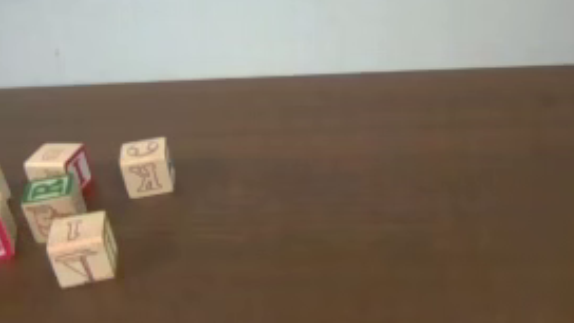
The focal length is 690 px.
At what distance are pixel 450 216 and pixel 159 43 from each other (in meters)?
0.351

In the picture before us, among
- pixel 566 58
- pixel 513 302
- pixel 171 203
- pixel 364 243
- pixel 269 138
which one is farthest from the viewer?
pixel 566 58

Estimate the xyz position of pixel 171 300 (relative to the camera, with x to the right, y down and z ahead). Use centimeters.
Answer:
(-6.2, 7.6, 38.6)

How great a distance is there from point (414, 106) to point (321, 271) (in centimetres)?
21.5

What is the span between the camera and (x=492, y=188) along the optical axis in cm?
43.9

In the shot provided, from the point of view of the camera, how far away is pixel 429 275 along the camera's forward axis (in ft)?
1.224

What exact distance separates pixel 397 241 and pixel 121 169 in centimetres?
22.6

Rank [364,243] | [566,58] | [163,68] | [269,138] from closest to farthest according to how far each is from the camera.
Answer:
[364,243] → [269,138] → [566,58] → [163,68]

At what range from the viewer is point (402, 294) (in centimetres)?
36.4

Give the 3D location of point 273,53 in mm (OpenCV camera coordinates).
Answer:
(-11, -99, 636)

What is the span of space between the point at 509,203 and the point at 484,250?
51 millimetres

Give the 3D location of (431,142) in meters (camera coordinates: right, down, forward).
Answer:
(0.109, -0.014, 0.503)

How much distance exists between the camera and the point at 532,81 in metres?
0.574

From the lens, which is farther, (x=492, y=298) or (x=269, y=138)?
(x=269, y=138)

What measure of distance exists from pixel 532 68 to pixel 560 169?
17.7 centimetres

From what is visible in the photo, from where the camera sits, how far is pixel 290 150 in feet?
1.695

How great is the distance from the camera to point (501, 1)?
22.56 inches

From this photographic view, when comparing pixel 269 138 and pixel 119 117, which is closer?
pixel 269 138

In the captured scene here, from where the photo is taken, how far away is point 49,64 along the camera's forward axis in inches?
26.87

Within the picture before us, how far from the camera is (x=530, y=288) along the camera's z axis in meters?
0.353

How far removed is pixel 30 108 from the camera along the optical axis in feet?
2.116

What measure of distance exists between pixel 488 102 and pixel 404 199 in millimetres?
157

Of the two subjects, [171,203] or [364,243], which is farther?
[171,203]
